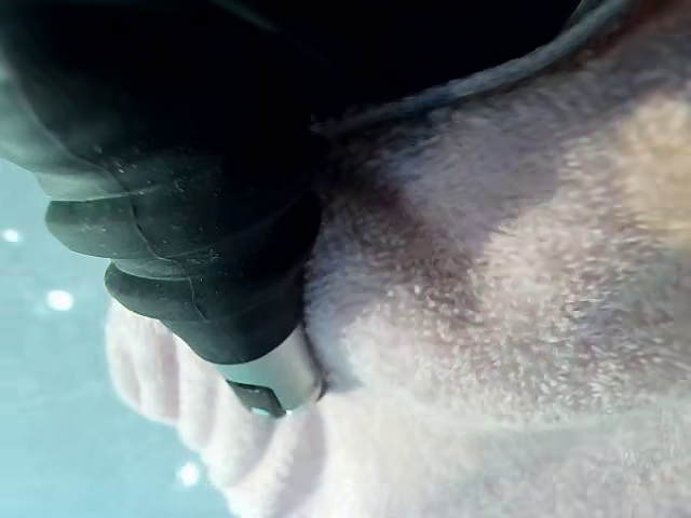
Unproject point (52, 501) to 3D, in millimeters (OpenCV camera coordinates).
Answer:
(-242, 196, 270)

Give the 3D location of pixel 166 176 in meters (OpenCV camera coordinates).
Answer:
(-0.033, -0.018, 0.064)

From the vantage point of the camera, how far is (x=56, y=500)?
0.885 ft

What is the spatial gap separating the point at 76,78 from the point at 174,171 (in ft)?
0.07

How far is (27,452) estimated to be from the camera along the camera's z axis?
0.26 meters

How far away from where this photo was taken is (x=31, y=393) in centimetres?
24.5

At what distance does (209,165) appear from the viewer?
0.06 metres

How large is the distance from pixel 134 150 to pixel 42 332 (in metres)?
0.25

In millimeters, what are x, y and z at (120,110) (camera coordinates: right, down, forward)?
(-39, -29, 59)

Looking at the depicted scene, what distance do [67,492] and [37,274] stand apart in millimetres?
191

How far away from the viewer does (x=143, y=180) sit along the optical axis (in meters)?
0.06

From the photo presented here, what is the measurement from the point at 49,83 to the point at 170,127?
19 mm

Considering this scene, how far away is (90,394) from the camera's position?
0.801 ft

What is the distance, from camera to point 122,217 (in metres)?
0.06

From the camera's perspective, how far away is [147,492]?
0.874 feet

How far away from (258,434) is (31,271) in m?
0.22

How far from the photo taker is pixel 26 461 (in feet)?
0.86
